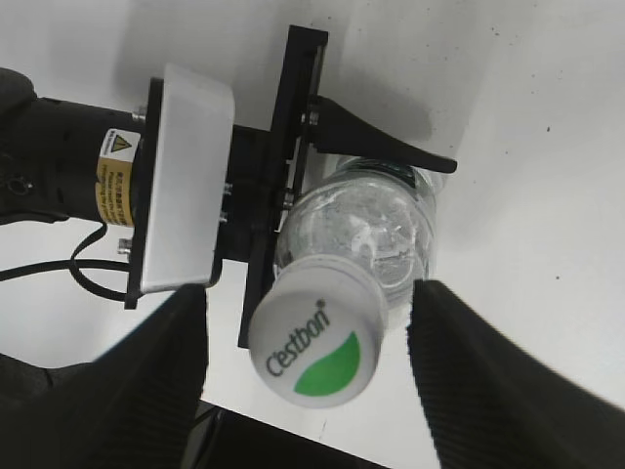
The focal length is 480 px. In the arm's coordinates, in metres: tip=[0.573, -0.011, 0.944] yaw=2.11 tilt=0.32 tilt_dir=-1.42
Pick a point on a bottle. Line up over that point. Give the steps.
Bottle: at (356, 238)
Going straight down, the gripper lands at: (310, 317)
Gap right in the picture ≈ 0.006 m
Gap up in the picture ≈ 0.009 m
Picture right, in the arm's axes = (cos(yaw), sin(yaw)) = (cos(2.11), sin(2.11)) = (-0.513, 0.858)
Picture up, in the arm's axes = (-sin(yaw), cos(yaw)) = (-0.858, -0.513)
Move = gap right × picture right + gap up × picture up = 0.006 × (-0.513, 0.858) + 0.009 × (-0.858, -0.513) = (-0.011, 0.001) m
New position = tip + move = (0.573, -0.011) + (-0.011, 0.001) = (0.562, -0.010) m
Distance to move = √((-0.011)² + 0.001²) = 0.011 m
Lined up already (within 0.02 m)? 0.011 < 0.02, so yes
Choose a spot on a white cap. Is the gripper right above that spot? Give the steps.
White cap: at (317, 326)
Going straight down, the gripper lands at: (310, 317)
Gap right in the picture ≈ 0.006 m
Gap up in the picture ≈ 0.006 m
Picture right, in the arm's axes = (cos(yaw), sin(yaw)) = (cos(2.11), sin(2.11)) = (-0.513, 0.858)
Picture up, in the arm's axes = (-sin(yaw), cos(yaw)) = (-0.858, -0.513)
Move = gap right × picture right + gap up × picture up = 0.006 × (-0.513, 0.858) + 0.006 × (-0.858, -0.513) = (-0.008, 0.002) m
New position = tip + move = (0.573, -0.011) + (-0.008, 0.002) = (0.565, -0.009) m
Distance to move = √((-0.008)² + 0.002²) = 0.008 m
Lined up (within 0.02 m)? 0.008 < 0.02, so yes
